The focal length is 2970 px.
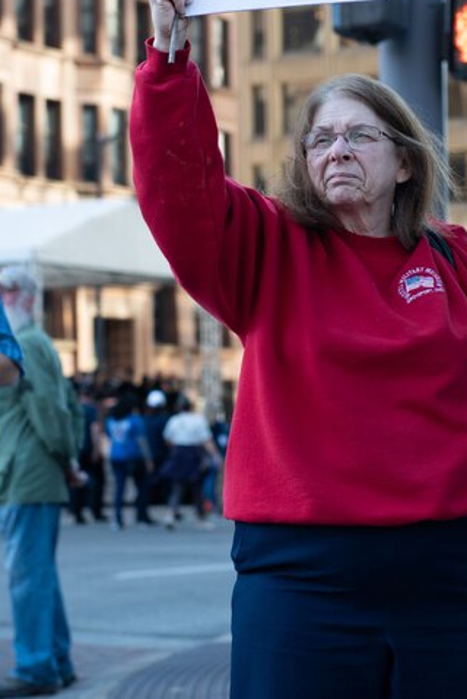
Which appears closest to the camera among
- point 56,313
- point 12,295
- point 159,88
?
point 159,88

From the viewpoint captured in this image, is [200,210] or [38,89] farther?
[38,89]

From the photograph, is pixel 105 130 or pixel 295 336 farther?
pixel 105 130

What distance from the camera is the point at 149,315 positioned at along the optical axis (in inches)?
3003

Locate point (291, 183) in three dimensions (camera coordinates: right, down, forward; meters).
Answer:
(0.10, -0.30, 5.35)

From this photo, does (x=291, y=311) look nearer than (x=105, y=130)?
Yes

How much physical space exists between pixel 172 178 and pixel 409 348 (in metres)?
0.49

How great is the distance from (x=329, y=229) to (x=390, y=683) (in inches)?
32.1

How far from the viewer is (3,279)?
12.7m

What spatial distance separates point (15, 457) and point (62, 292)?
57420mm

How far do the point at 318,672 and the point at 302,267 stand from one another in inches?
27.4

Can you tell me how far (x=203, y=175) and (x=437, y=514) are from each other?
69cm

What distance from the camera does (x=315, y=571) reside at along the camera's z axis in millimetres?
4976

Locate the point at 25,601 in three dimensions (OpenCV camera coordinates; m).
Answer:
(-0.88, 1.07, 12.69)

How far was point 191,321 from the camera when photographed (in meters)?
79.6

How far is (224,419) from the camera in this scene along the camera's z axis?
157 ft

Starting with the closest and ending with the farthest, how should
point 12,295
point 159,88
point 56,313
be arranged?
point 159,88, point 12,295, point 56,313

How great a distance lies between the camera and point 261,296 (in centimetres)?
513

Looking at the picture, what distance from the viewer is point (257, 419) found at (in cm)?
510

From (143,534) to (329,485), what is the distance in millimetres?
27011

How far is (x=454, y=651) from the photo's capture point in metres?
5.06

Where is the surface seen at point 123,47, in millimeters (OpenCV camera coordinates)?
(-2797, -7666, 75416)

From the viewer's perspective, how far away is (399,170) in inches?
211
